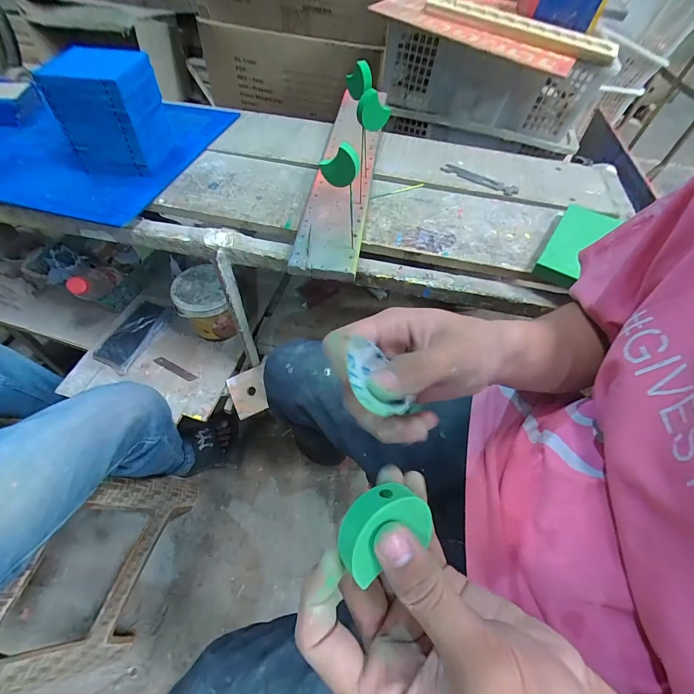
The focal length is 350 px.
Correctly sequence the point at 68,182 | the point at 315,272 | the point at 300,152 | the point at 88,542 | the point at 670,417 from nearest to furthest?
the point at 670,417
the point at 315,272
the point at 68,182
the point at 300,152
the point at 88,542

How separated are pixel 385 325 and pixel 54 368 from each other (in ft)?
3.92

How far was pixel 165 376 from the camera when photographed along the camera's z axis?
28.95 inches

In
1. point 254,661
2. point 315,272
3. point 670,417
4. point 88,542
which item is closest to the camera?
point 670,417

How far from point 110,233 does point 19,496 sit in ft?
1.24

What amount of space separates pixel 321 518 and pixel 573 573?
69.8 centimetres

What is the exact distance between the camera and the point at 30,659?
0.49 m

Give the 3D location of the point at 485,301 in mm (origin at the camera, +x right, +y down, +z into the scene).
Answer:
(195, -64, 488)

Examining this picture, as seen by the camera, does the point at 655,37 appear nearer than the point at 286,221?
No

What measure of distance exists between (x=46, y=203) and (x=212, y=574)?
31.05 inches

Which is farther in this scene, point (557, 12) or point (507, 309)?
point (557, 12)

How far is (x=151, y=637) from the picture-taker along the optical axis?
73.8 centimetres

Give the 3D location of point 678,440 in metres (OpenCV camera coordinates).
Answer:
(0.205, 0.057, 0.213)

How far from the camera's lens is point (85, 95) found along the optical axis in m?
0.48

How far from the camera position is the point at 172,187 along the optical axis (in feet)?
1.82

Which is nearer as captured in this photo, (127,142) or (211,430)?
(127,142)

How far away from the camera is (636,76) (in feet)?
3.86

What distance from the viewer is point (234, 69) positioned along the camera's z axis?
1.15 meters

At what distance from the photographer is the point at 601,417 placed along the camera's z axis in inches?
10.63

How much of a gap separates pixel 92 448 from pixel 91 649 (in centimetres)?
46.5

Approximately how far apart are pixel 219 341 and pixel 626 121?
80.24 inches

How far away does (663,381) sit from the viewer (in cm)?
23.3

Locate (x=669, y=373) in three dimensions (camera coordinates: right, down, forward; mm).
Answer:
(216, 18, 232)
